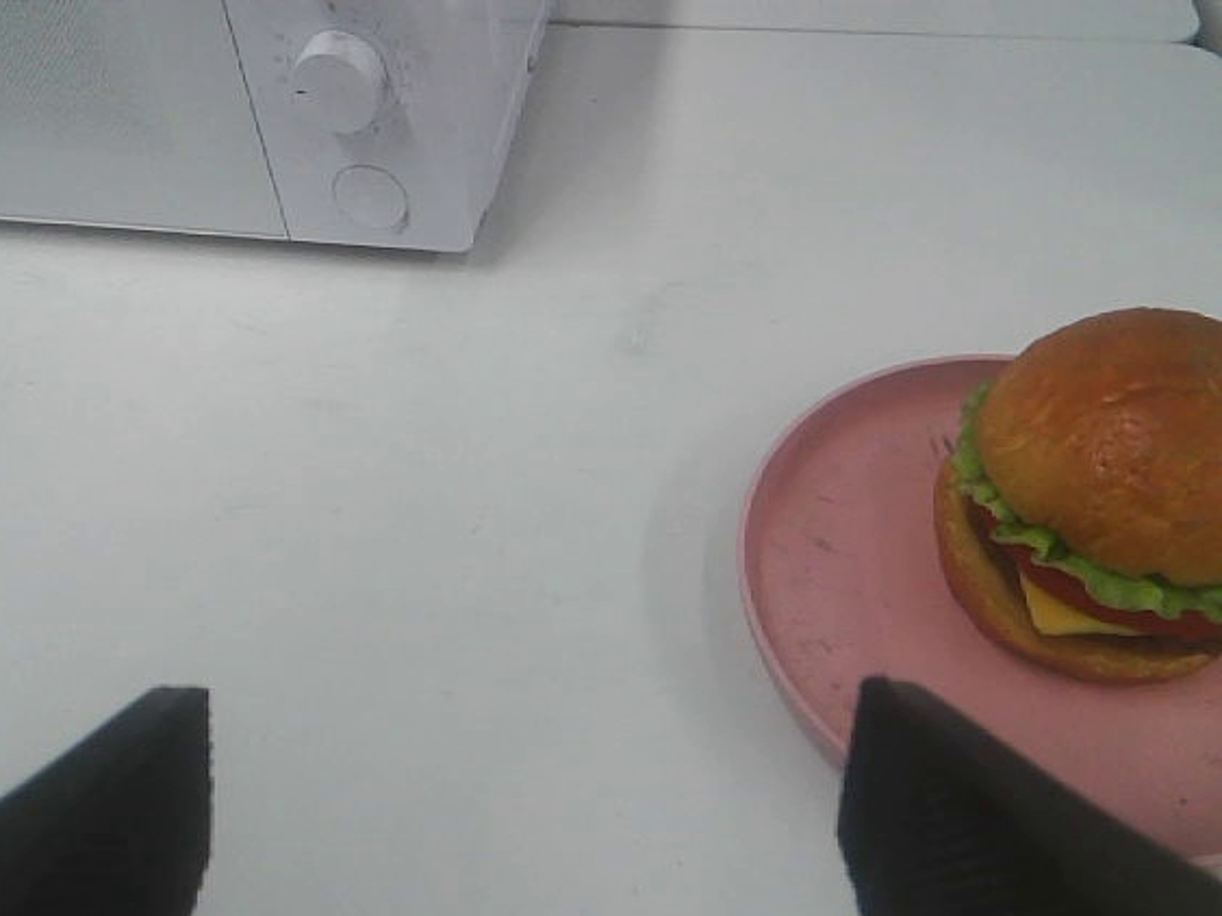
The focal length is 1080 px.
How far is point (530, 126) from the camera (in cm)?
62.2
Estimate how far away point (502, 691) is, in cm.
39.3
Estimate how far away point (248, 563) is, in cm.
43.5
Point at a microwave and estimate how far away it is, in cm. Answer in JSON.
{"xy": [161, 111], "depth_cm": 49.3}
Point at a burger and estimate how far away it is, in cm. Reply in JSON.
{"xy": [1103, 489], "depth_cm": 31.2}
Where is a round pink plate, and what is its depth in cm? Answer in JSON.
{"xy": [843, 545], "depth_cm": 41.2}
